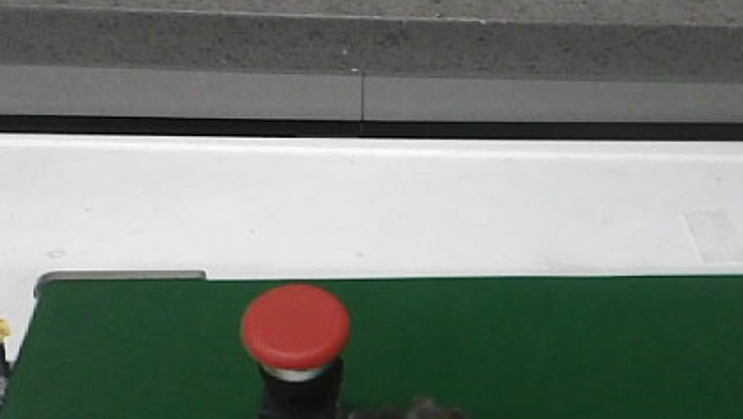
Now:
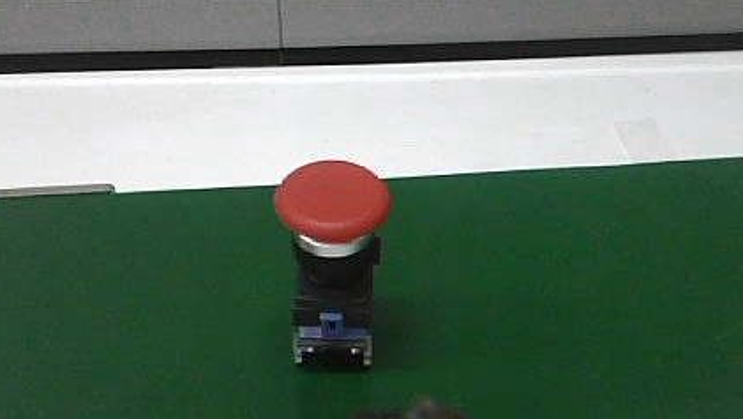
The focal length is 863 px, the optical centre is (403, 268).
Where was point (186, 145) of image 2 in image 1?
[268, 216]
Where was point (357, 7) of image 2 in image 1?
[438, 88]
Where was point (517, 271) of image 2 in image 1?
[582, 383]
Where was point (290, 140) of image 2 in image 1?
[366, 215]
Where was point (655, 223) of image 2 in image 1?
[721, 341]
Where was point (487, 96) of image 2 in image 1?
[560, 179]
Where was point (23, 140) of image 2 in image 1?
[119, 203]
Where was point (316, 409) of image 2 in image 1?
out of view
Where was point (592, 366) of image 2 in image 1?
out of view
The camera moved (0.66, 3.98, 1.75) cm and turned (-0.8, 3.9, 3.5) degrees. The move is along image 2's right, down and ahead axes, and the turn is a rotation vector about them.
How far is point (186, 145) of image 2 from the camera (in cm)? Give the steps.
Match in image 1: (268, 216)
Lens distortion: small
With the camera's turn undone = (268, 216) rotated by (0.8, -3.9, -3.5) degrees = (204, 213)
Parallax in y = 213 - 145 = 68 px
Pixels from centre = 213 - 268 = -55 px
Depth = (focal length * move down - pixels from centre * move ahead) / parallax = (863 * 3.98 - (-55) * 1.75) / 68 = (3434.74 - (-96.25)) / 68 = 3530.99 / 68 = 51.9 cm
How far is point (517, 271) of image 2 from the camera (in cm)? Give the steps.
Match in image 1: (582, 383)
Lens distortion: small
With the camera's turn undone = (582, 383) rotated by (0.8, -3.9, -3.5) degrees = (527, 360)
Parallax in y = 360 - 271 = 89 px
Pixels from centre = 360 - 268 = 92 px
Depth = (focal length * move down - pixels from centre * move ahead) / parallax = (863 * 3.98 - 92 * 1.75) / 89 = (3434.74 - 161) / 89 = 3273.74 / 89 = 36.8 cm
